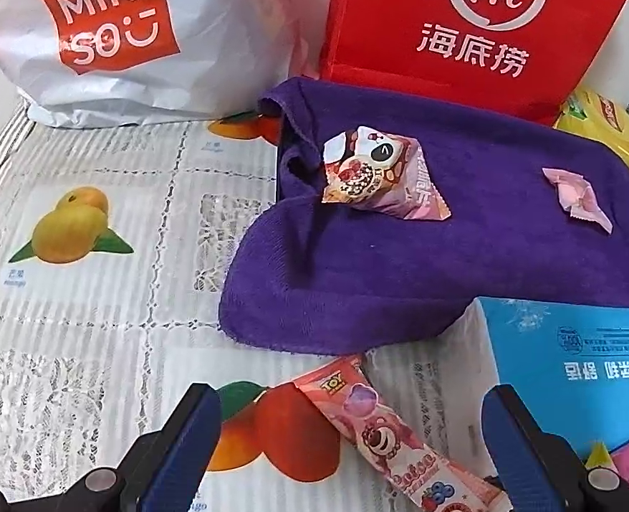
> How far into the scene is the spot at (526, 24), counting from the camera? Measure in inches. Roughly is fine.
11
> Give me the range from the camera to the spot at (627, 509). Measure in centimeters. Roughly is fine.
5
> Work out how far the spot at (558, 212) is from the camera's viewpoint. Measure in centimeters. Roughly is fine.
34
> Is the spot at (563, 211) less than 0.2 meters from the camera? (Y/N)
N
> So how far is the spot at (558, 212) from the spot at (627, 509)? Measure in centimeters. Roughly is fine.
33
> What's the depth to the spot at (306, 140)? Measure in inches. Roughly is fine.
12
